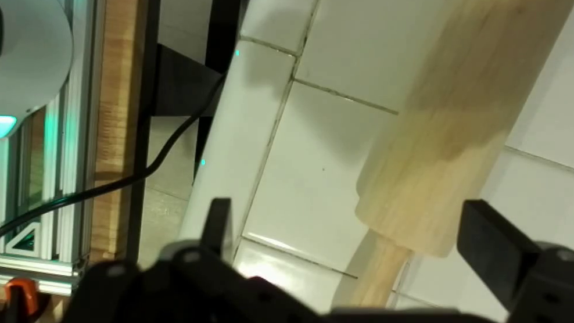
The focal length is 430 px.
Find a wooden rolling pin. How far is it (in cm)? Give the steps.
Position in the image: (452, 130)
Opposite edges: (408, 95), (504, 143)
Span in pixels = sqrt((504 - 408)^2 + (143 - 95)^2) = 107 px
Actual span: about 5.3 cm
Depth = focal length * actual span / span in pixels = 430 * 5.3 / 107 = 21.3 cm
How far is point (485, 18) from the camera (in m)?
0.208
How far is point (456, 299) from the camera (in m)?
0.282
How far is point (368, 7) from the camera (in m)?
0.262
